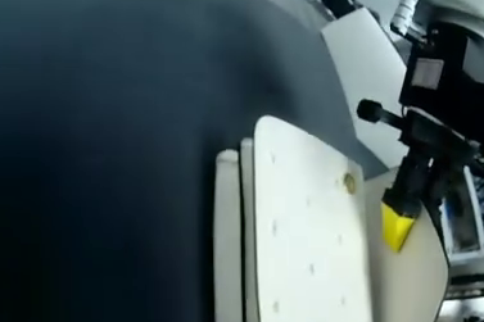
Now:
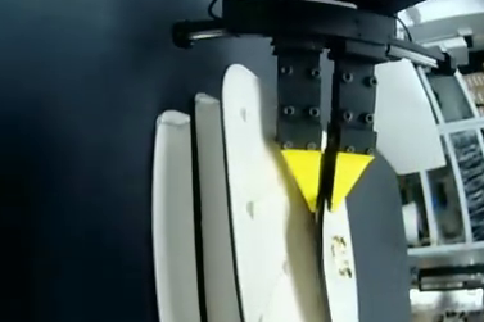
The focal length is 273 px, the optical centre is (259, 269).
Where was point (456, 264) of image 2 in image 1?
[473, 273]
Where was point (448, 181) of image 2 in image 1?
[462, 189]
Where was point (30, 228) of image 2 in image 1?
[82, 238]
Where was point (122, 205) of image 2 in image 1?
[153, 221]
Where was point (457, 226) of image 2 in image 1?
[472, 234]
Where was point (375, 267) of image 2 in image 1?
hidden
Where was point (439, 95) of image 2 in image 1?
hidden
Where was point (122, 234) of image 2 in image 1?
[154, 243]
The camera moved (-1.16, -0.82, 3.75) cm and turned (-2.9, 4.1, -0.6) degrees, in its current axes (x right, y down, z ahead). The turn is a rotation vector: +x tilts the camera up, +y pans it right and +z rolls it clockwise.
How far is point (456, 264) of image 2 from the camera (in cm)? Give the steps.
Same point in image 1: (473, 273)
Lens distortion: too large to triangulate
Estimated depth ≈ 226.7 cm
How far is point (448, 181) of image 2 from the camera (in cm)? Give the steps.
Same point in image 1: (462, 189)
Lens distortion: too large to triangulate
Estimated depth ≈ 213.1 cm
